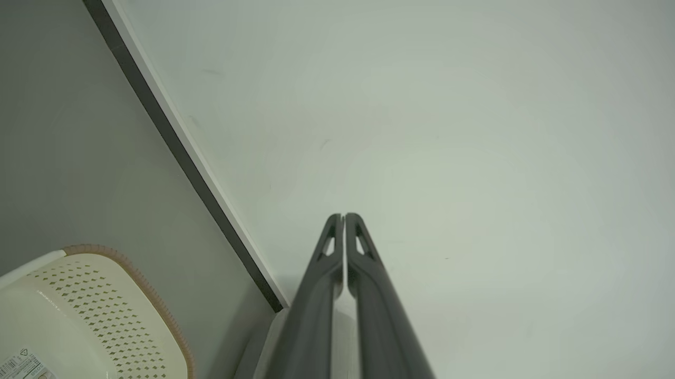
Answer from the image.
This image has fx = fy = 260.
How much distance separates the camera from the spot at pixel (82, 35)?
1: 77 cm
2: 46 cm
2
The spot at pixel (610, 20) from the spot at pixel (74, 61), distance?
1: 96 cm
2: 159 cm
1
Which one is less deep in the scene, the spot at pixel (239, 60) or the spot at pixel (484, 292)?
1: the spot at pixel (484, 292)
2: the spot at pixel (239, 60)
2
